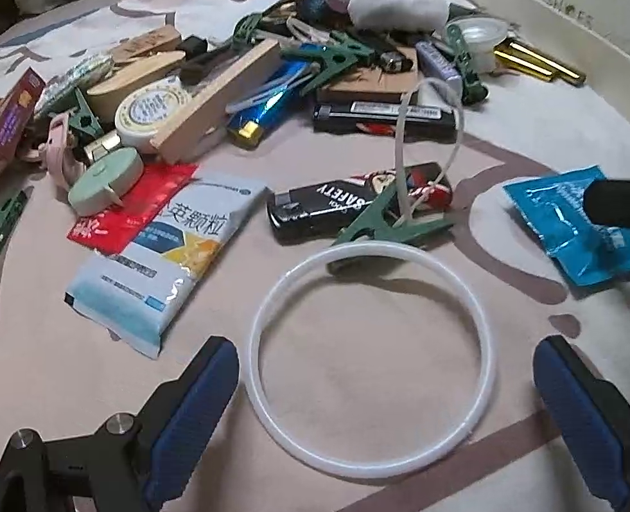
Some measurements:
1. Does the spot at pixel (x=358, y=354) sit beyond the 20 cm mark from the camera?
No
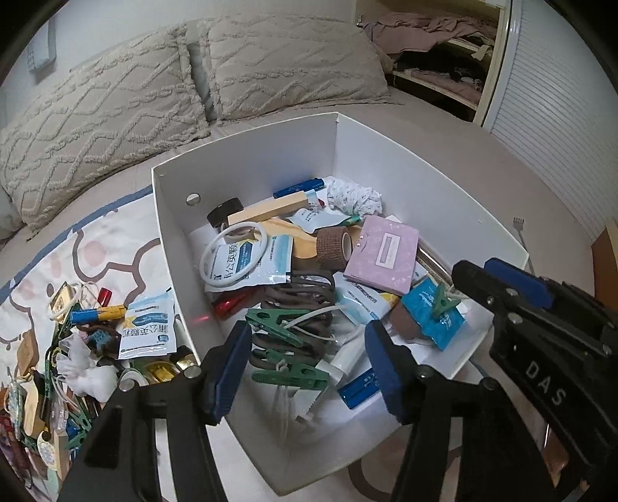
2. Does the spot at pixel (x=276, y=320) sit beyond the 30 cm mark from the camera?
No
